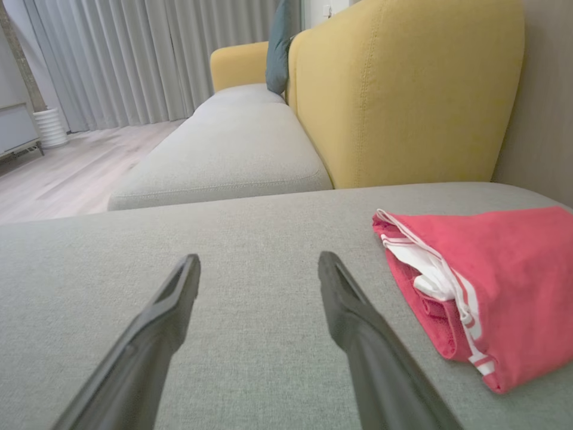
Q: What is the direct line distance between point (484,16) and point (15,38)? [millimeters]
A: Roughly 3854 mm.
Q: How far back from the lens is point (259,123)? [millimeters]
A: It's 1126 mm away.
Q: Taking 1000 mm as the threshold, is point (15,38) beyond it from the camera?
A: Yes
Q: In terms of depth, which comes first from the camera: point (484,16) or point (215,101)?
A: Point (484,16), it seems.
Q: Tell me the distance from the camera to point (144,292). [millimeters]
A: Depth: 289 mm.
Q: If you stretched a string from point (259,123) straight to point (215,101), how long would it be? [millimeters]
A: It's about 1054 mm.
Q: Report the depth value at point (79,122). [millimeters]
A: Around 3620 mm.
Q: How far into the scene is point (36,290), counting from the camera? [millimeters]
A: Roughly 301 mm.
